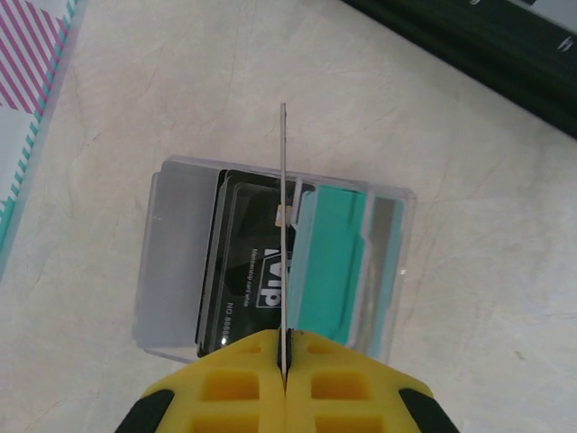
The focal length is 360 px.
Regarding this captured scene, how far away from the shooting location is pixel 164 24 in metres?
0.257

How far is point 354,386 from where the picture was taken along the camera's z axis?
0.229ft

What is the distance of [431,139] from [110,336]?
10.51 inches

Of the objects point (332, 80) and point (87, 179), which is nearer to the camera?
point (332, 80)

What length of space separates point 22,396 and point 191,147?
27.4 cm

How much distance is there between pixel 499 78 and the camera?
0.564ft

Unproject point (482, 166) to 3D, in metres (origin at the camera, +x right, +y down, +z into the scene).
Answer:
(0.103, -0.027, 0.182)

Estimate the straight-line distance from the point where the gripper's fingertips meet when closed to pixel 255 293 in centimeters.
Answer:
8.2

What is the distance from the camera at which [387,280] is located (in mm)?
197

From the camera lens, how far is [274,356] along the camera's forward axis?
0.244 feet

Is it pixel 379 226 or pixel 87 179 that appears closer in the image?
pixel 379 226

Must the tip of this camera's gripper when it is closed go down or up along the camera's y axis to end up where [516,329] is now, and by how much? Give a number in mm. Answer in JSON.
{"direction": "down", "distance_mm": 21}

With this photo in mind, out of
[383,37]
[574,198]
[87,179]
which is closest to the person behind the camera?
[574,198]

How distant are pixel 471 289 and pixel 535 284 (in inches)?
1.13

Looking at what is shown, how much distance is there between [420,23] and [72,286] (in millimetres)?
309

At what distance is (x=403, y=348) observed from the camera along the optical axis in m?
0.195

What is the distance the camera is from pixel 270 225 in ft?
0.571

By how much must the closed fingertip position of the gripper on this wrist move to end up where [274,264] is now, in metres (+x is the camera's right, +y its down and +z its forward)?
(-0.005, -0.012, 0.082)

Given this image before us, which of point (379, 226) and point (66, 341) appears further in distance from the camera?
point (66, 341)

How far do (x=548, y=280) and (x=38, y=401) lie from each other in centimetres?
38.8

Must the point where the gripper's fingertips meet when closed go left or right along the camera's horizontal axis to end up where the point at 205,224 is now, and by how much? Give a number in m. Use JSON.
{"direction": "left", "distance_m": 0.039}

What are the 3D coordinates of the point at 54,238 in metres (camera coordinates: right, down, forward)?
(-0.194, 0.018, 0.298)

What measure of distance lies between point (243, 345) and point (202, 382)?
0.016m

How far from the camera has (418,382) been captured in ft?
0.210

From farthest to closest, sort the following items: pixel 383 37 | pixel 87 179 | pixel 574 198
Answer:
pixel 87 179, pixel 383 37, pixel 574 198

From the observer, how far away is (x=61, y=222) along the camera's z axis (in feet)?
0.966

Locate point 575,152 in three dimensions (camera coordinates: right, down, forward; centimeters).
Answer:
(14.0, -3.1, 16.8)
